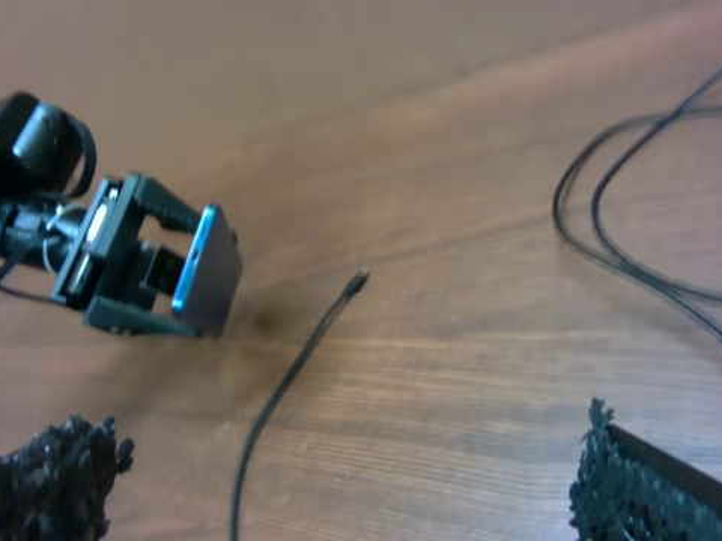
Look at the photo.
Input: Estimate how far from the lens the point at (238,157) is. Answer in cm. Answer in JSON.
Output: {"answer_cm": 76.4}
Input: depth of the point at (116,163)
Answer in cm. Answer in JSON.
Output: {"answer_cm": 90.5}
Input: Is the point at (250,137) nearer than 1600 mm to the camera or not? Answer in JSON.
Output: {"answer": true}
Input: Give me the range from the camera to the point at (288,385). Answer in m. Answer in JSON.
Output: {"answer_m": 0.421}
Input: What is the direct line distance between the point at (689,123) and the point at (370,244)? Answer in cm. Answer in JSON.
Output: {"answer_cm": 28.8}
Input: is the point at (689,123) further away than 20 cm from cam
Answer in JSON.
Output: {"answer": true}
